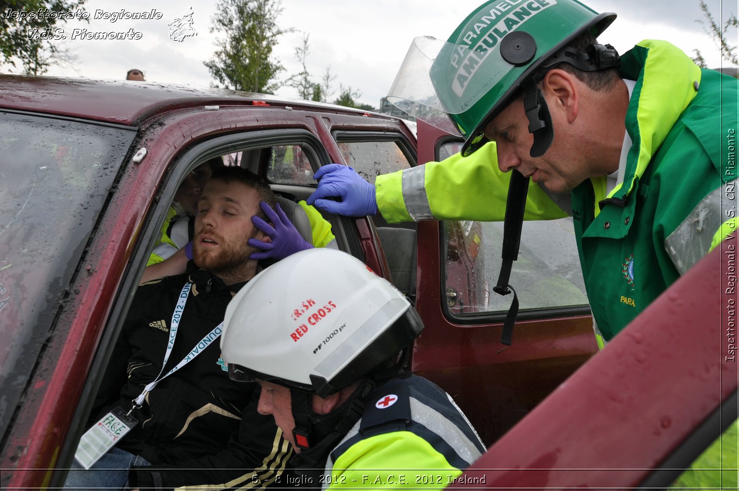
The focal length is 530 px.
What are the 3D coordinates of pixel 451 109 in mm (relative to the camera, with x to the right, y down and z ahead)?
(271, -449, 1762)

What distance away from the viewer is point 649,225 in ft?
4.62

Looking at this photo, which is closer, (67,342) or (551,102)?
(67,342)

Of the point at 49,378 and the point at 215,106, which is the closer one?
the point at 49,378

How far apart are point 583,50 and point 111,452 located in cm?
205

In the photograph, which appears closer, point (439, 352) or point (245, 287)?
point (245, 287)

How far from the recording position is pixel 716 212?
113 centimetres

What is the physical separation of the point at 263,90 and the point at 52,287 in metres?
14.3

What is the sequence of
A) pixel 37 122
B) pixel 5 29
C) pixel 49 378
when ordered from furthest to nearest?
1. pixel 5 29
2. pixel 37 122
3. pixel 49 378

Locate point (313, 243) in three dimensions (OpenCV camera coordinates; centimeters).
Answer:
(-27, -1, 254)

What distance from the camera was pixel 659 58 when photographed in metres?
1.52

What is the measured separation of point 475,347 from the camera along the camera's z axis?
2.24m

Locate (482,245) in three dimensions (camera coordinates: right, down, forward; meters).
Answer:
(0.54, 0.00, 2.54)

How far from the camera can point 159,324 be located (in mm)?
2100

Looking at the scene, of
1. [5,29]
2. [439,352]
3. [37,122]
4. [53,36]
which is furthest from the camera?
[5,29]

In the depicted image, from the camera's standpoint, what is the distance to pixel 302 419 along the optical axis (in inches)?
57.9

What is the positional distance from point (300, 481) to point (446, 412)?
436 mm

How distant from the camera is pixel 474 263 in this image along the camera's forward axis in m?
2.44

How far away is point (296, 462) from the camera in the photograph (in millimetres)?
1457

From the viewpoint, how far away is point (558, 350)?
7.97ft

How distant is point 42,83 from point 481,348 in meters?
1.89

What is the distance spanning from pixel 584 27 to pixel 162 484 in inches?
75.4

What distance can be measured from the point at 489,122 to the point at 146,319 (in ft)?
4.94
